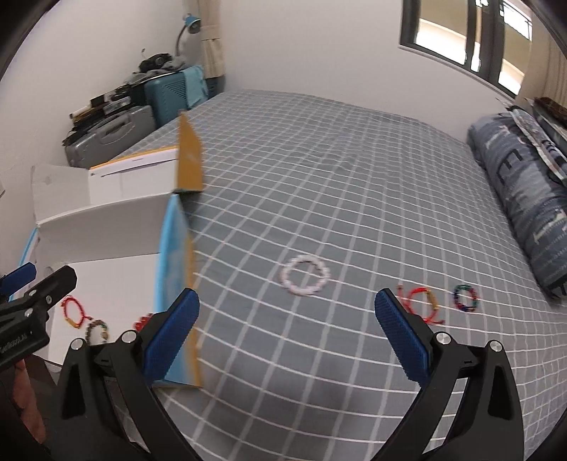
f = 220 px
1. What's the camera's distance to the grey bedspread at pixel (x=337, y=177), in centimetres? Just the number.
55.3
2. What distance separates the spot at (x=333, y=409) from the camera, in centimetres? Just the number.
18.8
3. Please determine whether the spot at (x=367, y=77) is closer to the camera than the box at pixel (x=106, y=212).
No.
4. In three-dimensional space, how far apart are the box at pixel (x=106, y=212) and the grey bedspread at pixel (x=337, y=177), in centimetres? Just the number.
52.1
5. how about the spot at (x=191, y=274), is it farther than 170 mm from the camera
Yes.
